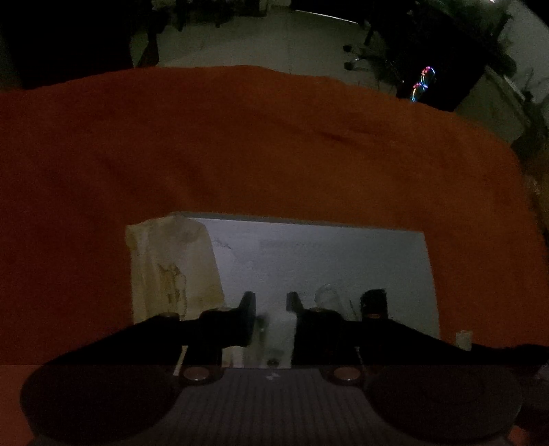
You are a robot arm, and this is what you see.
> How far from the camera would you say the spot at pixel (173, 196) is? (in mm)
Seen from the camera, the spot at pixel (173, 196) lies at a depth of 321 mm.
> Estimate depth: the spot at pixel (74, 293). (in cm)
The camera sees the spot at pixel (74, 293) at a depth of 25.3 cm.
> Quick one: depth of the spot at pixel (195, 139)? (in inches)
The spot at pixel (195, 139) is at a depth of 14.3 in.
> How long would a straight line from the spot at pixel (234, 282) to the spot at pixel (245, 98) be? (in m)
The segment joining the spot at pixel (234, 282) and the spot at pixel (245, 98) has a length of 0.336 m.
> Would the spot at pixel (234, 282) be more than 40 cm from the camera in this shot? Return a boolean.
False
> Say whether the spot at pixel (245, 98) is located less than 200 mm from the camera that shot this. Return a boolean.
False
